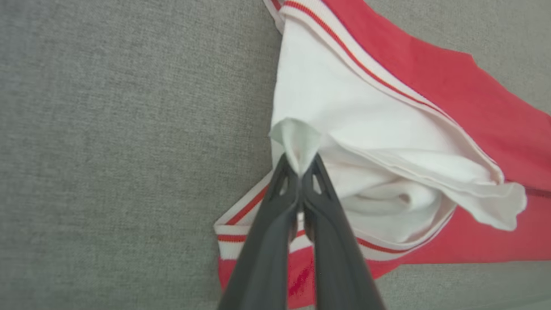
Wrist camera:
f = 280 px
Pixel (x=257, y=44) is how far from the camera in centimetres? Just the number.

14.9

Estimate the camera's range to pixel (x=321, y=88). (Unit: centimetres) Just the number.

14.3

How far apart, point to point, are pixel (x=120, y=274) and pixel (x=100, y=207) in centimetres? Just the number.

3.1

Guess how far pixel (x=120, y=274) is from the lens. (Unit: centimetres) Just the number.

12.6

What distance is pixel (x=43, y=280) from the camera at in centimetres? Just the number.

11.6

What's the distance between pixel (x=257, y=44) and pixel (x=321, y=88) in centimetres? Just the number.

4.3

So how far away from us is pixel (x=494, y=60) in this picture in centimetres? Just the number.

22.9

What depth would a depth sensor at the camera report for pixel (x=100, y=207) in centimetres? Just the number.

12.2

